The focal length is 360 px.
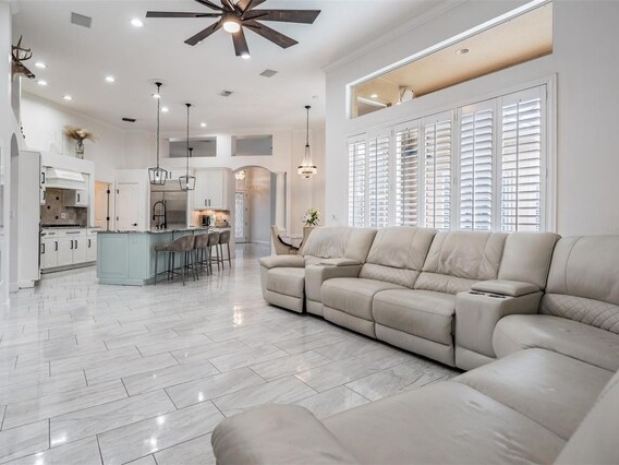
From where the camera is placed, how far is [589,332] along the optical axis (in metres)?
2.19

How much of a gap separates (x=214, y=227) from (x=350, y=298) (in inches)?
281

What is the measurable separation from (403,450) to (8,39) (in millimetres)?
5873

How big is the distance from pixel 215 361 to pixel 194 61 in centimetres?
512

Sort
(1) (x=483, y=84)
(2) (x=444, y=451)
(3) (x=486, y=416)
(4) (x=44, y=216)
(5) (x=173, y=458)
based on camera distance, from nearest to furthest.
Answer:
(2) (x=444, y=451)
(3) (x=486, y=416)
(5) (x=173, y=458)
(1) (x=483, y=84)
(4) (x=44, y=216)

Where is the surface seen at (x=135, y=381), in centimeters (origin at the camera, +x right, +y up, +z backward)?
(-124, -106, -250)

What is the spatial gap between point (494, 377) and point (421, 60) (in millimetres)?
4289

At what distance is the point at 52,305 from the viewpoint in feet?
15.0

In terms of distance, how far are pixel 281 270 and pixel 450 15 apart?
3.66 metres

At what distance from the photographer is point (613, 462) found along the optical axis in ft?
1.66

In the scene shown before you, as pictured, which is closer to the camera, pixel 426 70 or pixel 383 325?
pixel 383 325

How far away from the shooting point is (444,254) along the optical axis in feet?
11.8

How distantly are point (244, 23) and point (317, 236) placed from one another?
280 cm

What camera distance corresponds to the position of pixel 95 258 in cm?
844

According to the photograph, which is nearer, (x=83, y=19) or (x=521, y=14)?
(x=521, y=14)

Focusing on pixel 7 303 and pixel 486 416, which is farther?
pixel 7 303

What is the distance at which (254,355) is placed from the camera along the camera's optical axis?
302 centimetres

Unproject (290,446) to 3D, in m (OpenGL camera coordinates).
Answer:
(-0.05, -0.51, -0.85)

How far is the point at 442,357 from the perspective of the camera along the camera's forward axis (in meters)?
2.81

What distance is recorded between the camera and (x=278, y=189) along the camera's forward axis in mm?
10229

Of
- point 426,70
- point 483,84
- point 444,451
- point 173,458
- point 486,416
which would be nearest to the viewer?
point 444,451

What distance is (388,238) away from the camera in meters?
4.21

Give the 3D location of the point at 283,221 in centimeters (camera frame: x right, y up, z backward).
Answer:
(-74, 33, -1013)
